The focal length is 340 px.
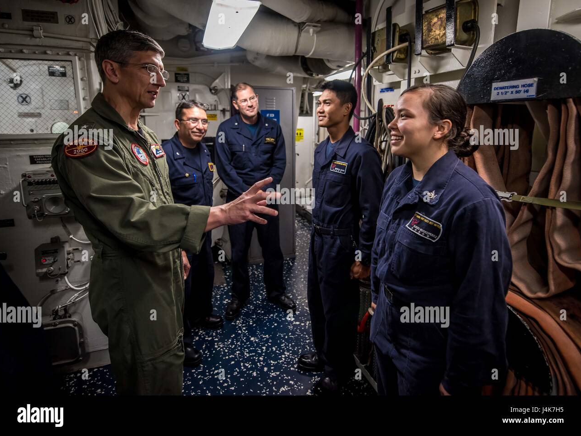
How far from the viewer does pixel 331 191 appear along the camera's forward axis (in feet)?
7.81

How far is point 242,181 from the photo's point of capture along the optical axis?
12.2 feet

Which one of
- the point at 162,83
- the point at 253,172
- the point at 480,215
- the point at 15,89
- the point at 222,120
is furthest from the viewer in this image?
the point at 222,120

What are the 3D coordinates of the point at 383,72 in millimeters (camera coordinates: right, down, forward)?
(835, -1307, 3090)

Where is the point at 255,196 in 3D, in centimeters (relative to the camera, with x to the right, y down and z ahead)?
(-14, -9, 136)

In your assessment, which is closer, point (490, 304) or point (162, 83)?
point (490, 304)

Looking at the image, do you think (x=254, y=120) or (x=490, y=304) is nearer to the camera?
(x=490, y=304)

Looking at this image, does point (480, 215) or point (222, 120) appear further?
point (222, 120)

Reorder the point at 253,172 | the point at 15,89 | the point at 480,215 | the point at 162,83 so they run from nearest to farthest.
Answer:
the point at 480,215, the point at 162,83, the point at 15,89, the point at 253,172

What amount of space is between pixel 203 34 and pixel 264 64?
835mm

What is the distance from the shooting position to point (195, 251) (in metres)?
1.35

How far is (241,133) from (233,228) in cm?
103

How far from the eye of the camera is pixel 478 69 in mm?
1690

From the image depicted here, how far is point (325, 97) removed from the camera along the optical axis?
246 cm

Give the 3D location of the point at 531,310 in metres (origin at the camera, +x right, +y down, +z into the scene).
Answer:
(1.06, 0.41, 1.52)

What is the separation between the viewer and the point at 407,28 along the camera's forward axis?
2666 mm

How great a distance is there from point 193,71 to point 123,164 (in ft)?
11.3

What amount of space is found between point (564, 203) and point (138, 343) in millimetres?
1908

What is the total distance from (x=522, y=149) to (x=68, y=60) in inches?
119

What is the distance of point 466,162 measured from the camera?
1847 millimetres

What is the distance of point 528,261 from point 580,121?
717mm

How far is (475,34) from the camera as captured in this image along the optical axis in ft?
6.72

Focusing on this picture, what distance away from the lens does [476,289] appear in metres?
1.25
